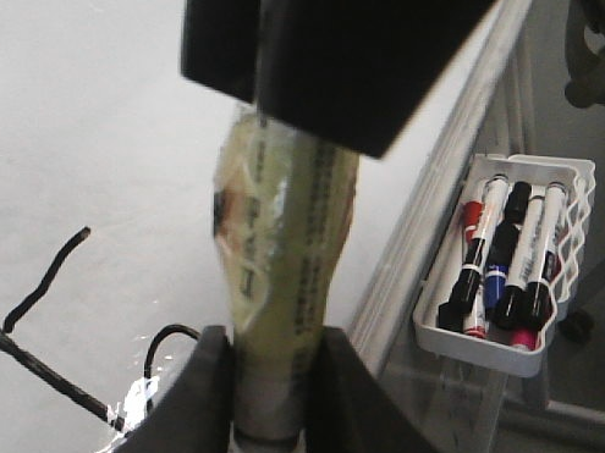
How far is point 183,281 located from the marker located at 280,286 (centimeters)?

Estimated: 13.1 cm.

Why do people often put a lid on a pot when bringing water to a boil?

The lid keeps heat in, so the water boils sooner.

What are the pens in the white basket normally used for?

They are normally used for writing or drawing, often on a board or paper.

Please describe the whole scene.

A blurry yellowish object with dark markings is close to the camera, with dark parts above and below it. Behind it is a pale grey surface with a black cable on the left. On the right, beyond the edge of that surface, a white basket holds several markers with caps of different colours.

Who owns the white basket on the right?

The photo can't show who owns it, so I can't tell.

